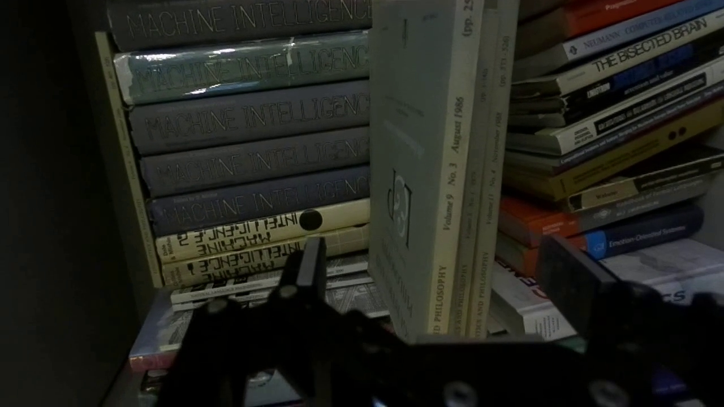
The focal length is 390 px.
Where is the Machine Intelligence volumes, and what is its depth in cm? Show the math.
Position in the image: (252, 156)
Edge pixels: (253, 142), (259, 180)
Size in the image = √((259 - 253)² + (180 - 142)²) = 38 px
Real size ≈ 3.7 cm
Depth = focal length × real size / size in the image = 390 × 3.7 / 38 = 38.0 cm
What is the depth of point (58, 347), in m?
0.379
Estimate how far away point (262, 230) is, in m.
0.390
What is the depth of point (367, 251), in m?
0.419
